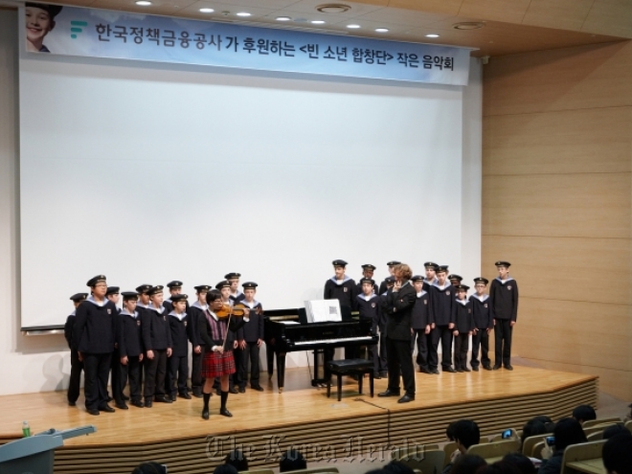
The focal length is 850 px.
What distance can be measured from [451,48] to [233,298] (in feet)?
15.5

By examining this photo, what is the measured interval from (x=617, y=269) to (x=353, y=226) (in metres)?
3.44

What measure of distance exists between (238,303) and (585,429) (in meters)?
4.44

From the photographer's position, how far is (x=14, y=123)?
9.49 m

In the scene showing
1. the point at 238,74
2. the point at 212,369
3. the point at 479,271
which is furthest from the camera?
the point at 479,271

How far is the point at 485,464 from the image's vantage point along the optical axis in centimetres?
384

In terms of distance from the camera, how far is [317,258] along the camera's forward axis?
1110 centimetres

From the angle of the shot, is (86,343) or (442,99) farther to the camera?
(442,99)

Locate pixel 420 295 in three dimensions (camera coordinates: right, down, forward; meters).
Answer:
(1.29, 0.72, 10.49)

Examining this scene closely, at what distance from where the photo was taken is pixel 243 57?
10.3m

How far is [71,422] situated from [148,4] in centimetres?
448

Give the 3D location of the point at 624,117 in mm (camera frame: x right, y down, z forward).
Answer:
(3958, -1534, 10926)

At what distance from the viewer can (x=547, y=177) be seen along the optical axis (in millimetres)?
11699

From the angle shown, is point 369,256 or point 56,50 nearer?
point 56,50

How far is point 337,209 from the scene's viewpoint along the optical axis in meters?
11.2

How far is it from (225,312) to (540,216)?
5.39 metres

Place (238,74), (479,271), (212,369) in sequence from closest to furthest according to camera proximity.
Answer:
(212,369)
(238,74)
(479,271)

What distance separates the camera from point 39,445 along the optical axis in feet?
16.7

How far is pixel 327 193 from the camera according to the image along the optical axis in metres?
11.1

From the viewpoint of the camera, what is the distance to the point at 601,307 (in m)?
11.1

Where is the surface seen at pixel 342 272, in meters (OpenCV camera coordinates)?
(0.33, 0.44, 10.59)

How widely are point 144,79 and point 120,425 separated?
4.14m
